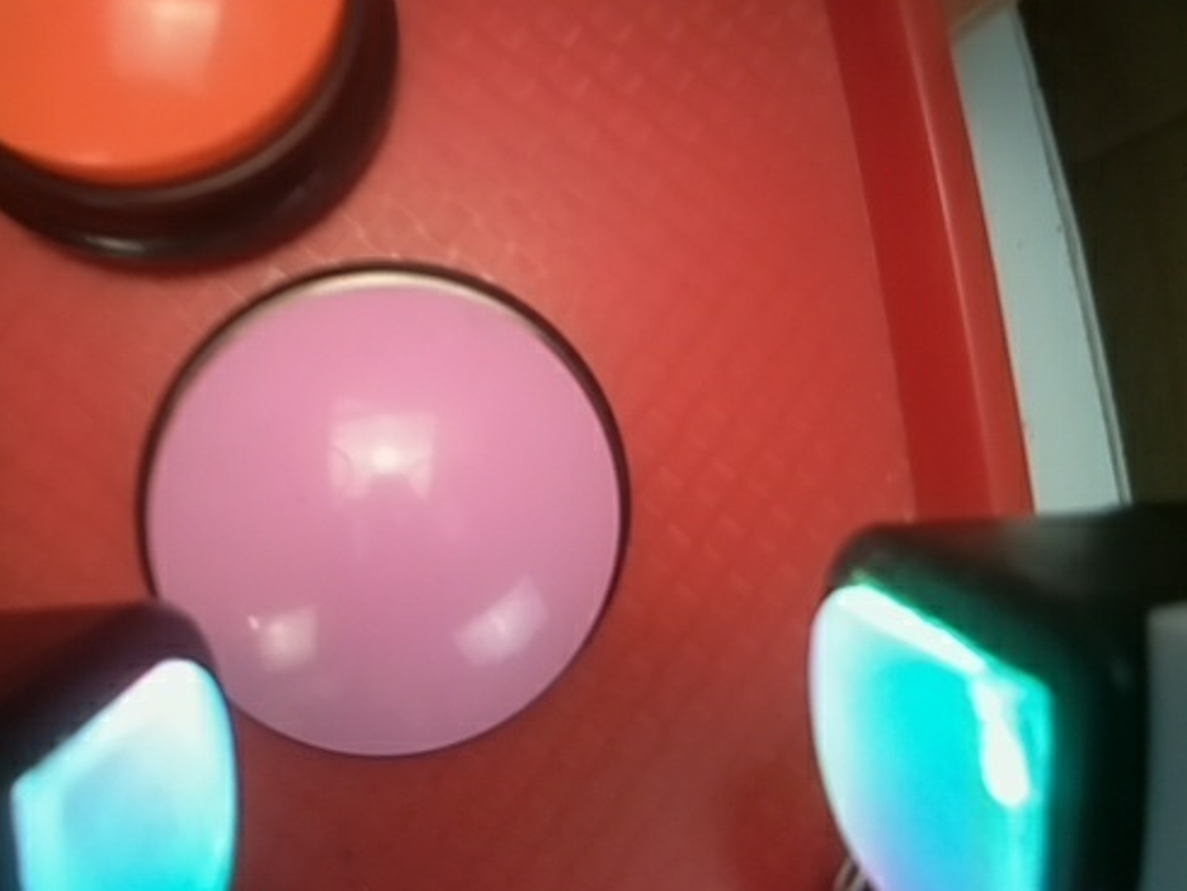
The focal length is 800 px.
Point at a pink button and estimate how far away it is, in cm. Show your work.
Location: (388, 499)
Edges: (252, 309), (526, 702)
Size in pixels = sqrt((526 - 252)^2 + (702 - 309)^2) = 479 px
Actual size: about 6.9 cm
Distance from the camera = focal length * actual size / size in pixels = 800 * 6.9 / 479 = 11.5 cm
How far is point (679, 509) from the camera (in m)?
0.151
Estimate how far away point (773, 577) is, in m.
0.152
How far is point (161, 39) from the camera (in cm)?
11.5
